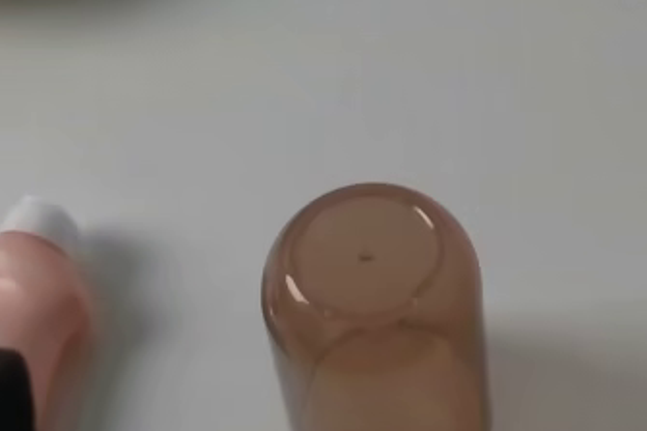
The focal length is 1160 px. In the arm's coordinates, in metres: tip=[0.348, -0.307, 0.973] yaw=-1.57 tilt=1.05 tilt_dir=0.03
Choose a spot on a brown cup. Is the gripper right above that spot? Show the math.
Brown cup: at (377, 341)
Going straight down, the gripper lands: below the picture
Offset right in the picture ≈ -0.033 m
Offset up in the picture ≈ 0.087 m
Picture right, in the arm's axes = (cos(yaw), sin(yaw)) = (cos(-1.57), sin(-1.57)) = (0.001, -1.000)
Picture up, in the arm's axes = (-sin(yaw), cos(yaw)) = (1.000, 0.001)
Move = offset right · picture right + offset up · picture up = -0.033 · (0.001, -1.000) + 0.087 · (1.000, 0.001) = (0.087, 0.033) m
Target = tip + move = (0.348, -0.307) + (0.087, 0.033) = (0.435, -0.274) m
Distance to move = √(0.087² + 0.033²) = 0.093 m
Lined up (within 0.02 m)? 0.093 ≥ 0.02, so no
